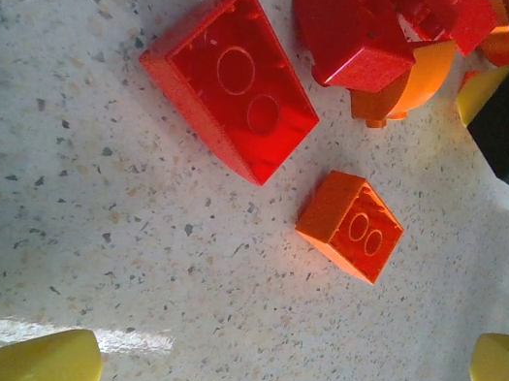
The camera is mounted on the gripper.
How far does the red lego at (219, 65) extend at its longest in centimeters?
5.0

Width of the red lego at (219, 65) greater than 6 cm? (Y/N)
N

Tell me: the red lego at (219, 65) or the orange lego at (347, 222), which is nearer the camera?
red lego

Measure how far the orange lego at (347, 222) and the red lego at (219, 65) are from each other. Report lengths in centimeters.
8.5

